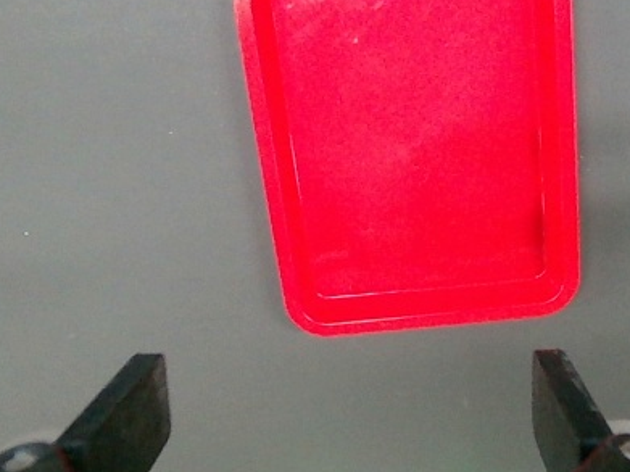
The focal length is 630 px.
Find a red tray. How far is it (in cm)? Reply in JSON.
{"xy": [410, 65], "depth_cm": 53.1}
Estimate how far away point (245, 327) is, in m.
0.597
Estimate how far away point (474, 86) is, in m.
0.536
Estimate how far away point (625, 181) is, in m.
0.559
